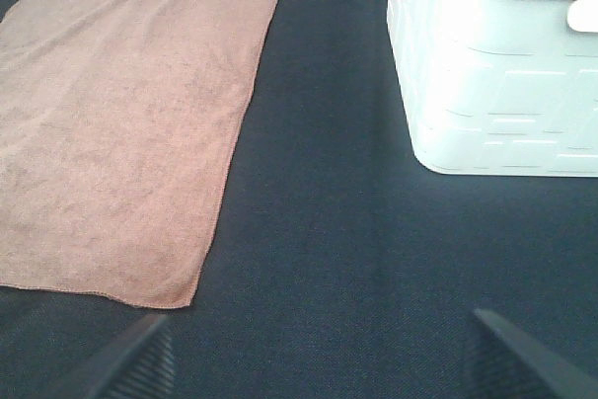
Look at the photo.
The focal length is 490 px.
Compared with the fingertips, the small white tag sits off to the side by 18.7 cm right.
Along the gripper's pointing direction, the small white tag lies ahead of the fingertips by 25.3 cm.
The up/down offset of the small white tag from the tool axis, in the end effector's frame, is 8.1 cm up.
